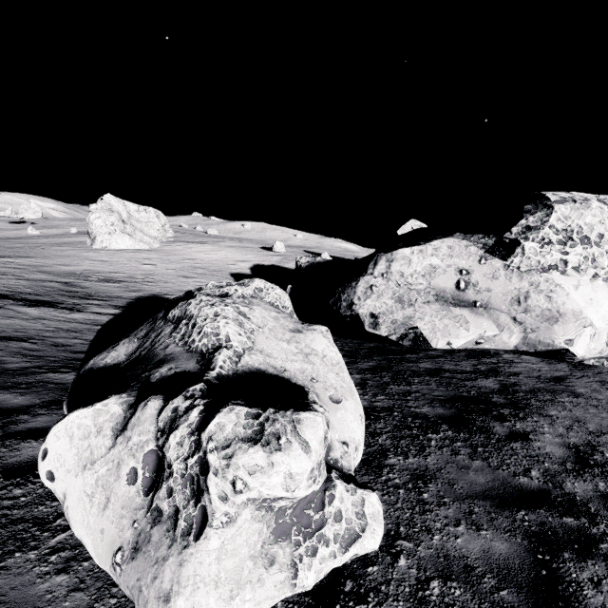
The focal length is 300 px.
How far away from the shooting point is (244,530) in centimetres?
229

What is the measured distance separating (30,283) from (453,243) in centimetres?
2618

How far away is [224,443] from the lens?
7.75ft

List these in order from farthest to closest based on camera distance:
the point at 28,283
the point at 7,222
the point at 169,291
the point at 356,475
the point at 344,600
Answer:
the point at 7,222, the point at 169,291, the point at 28,283, the point at 356,475, the point at 344,600

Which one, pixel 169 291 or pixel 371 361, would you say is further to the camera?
pixel 169 291

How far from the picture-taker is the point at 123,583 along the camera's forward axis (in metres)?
2.47

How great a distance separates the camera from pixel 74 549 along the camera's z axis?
3.02 m

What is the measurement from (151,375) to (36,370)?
6.36 meters

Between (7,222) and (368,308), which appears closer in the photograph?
(368,308)

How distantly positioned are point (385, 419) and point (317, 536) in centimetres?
471

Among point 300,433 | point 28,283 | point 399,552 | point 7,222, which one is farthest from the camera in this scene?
point 7,222

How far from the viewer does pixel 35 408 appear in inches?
223

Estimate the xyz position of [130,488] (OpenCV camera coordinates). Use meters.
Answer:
(-1.59, 1.70, 2.79)

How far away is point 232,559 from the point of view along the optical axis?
7.38 feet

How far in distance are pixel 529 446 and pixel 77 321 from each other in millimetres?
17475

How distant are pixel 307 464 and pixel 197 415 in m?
1.05

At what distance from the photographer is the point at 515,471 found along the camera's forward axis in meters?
5.26

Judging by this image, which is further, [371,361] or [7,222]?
[7,222]

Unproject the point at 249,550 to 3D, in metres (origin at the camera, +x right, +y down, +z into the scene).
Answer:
(-0.42, 1.88, 2.32)

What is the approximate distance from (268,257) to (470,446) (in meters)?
40.2

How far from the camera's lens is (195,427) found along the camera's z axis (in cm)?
257

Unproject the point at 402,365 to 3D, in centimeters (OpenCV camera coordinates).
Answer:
(384, 240, 1188)

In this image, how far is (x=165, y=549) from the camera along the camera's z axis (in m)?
2.33
